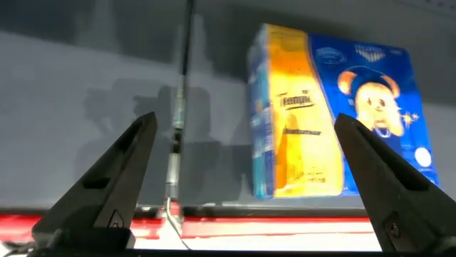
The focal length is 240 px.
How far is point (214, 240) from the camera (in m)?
0.20
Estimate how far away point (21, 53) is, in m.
0.19
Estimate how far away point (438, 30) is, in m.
0.34
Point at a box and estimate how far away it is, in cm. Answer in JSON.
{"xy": [335, 107], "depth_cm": 19.4}
